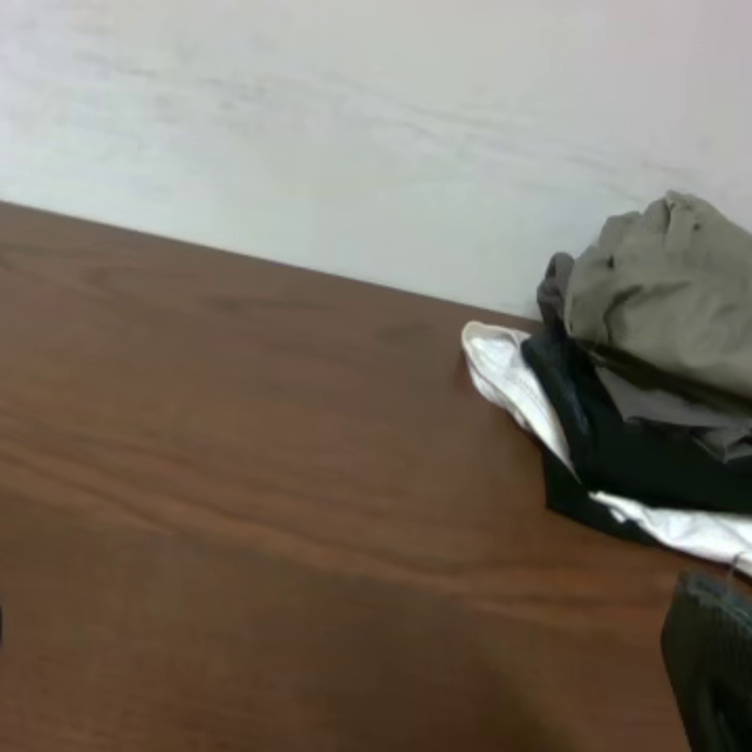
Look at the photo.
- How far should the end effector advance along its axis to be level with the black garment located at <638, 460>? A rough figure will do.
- 24cm.
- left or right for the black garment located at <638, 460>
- Looks like right.
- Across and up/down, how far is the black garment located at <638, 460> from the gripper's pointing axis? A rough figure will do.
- Shift 16cm right and 12cm down.
